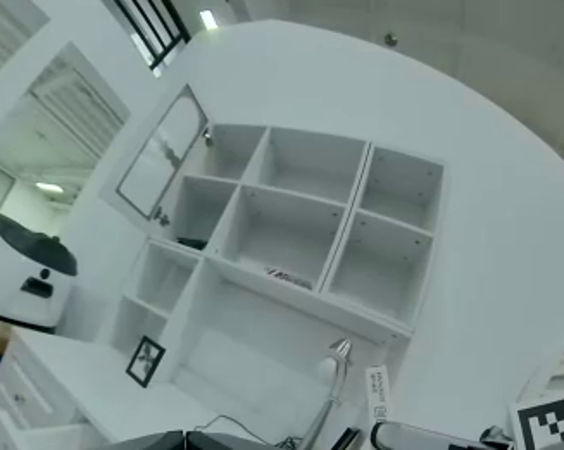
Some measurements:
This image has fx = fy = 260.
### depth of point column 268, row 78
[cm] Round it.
180 centimetres

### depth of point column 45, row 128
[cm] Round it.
265 centimetres

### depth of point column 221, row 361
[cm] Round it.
90 centimetres

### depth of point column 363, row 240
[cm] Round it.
101 centimetres

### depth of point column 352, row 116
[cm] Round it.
148 centimetres

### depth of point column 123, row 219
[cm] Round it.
138 centimetres

